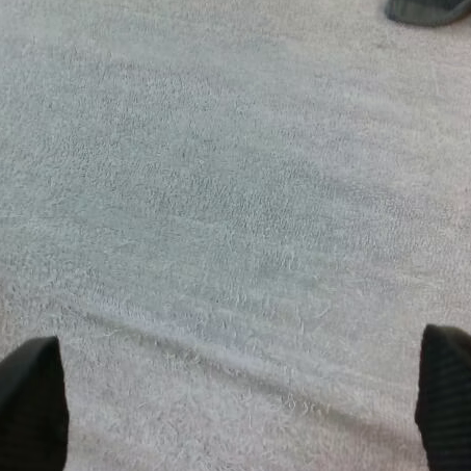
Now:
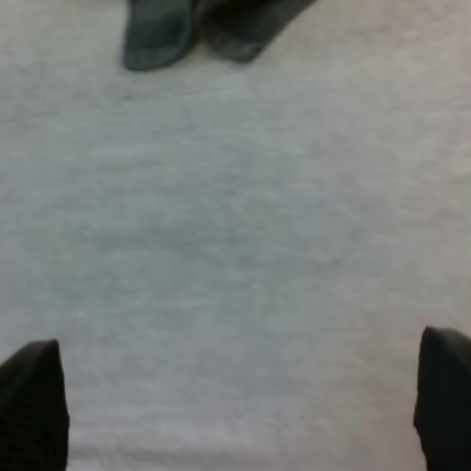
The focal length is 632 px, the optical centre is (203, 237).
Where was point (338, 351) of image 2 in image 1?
out of view
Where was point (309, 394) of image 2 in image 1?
out of view
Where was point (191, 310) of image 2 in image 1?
[405, 281]
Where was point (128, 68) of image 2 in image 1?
[389, 16]
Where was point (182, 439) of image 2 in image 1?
[369, 403]
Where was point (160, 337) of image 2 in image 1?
[366, 297]
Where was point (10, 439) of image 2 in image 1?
on the gripper
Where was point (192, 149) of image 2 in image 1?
[441, 120]
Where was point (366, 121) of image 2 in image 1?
out of view
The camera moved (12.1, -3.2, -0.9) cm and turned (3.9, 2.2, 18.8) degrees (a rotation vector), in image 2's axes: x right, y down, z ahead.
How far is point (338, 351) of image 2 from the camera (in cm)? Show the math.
Match in image 1: out of view, so can't triangulate
Depth ≈ 36.8 cm
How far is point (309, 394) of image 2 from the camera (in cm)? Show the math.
Match in image 1: out of view, so can't triangulate
Depth ≈ 36.2 cm
